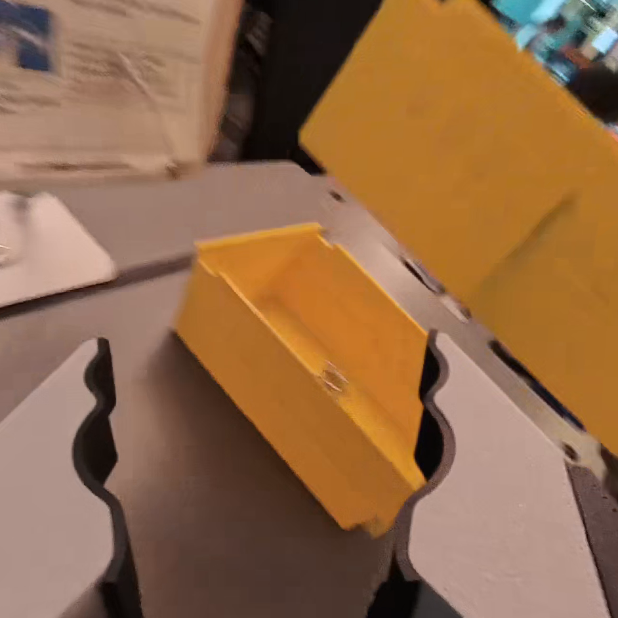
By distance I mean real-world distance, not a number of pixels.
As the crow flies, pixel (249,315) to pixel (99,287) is 17.0 cm.
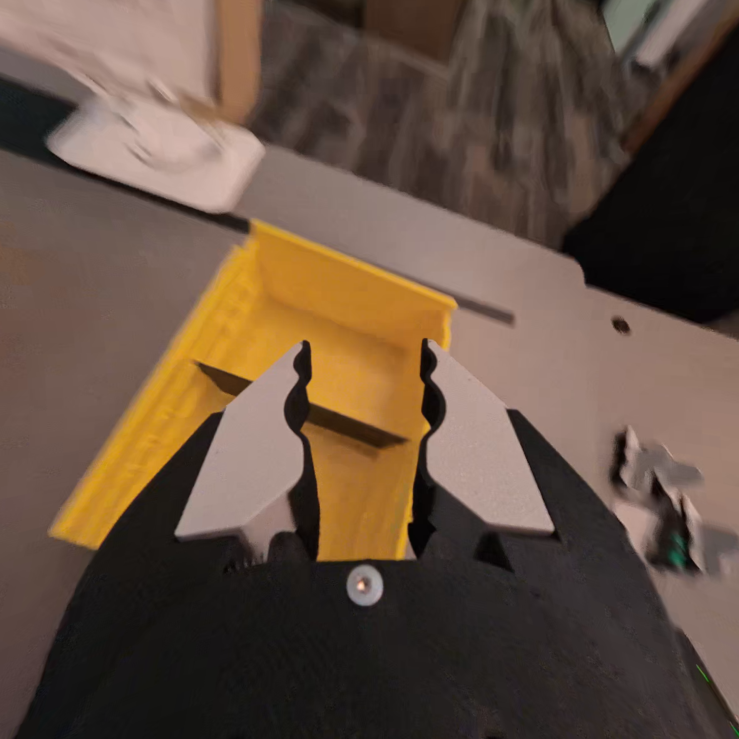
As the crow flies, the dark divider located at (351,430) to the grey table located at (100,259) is 35.4 cm.
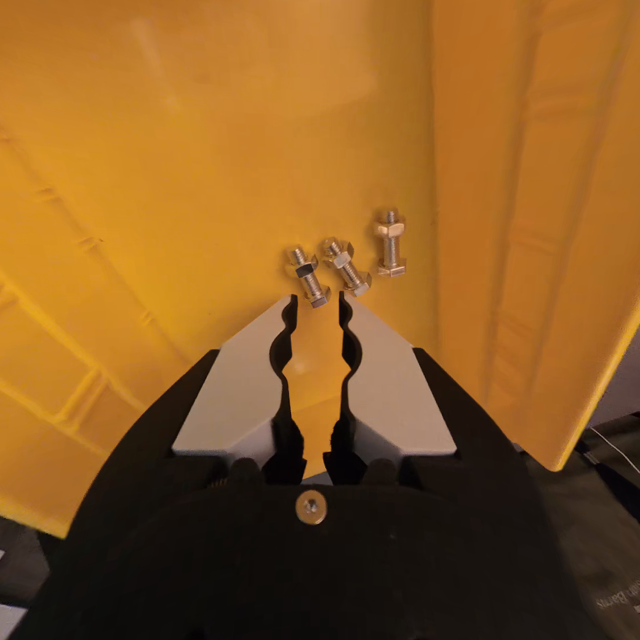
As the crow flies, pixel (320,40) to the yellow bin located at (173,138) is 7.6 cm.
